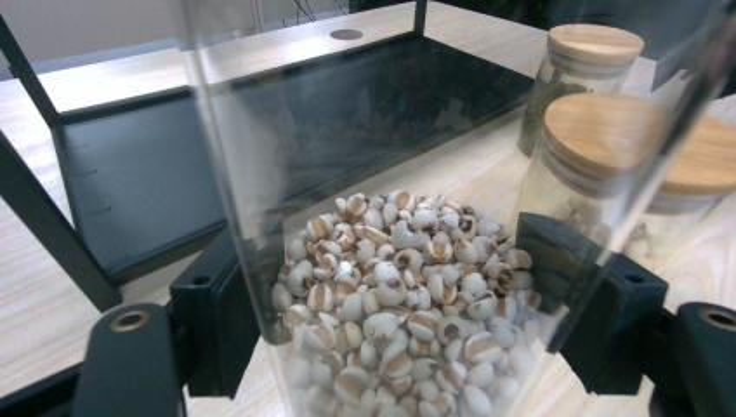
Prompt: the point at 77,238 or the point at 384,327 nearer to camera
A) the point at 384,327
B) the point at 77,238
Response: A)

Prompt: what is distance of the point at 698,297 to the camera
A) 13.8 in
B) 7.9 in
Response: B)

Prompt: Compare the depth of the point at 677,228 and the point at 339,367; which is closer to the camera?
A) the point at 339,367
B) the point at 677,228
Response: A)

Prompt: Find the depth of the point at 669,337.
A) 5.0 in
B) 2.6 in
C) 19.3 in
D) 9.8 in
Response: B)

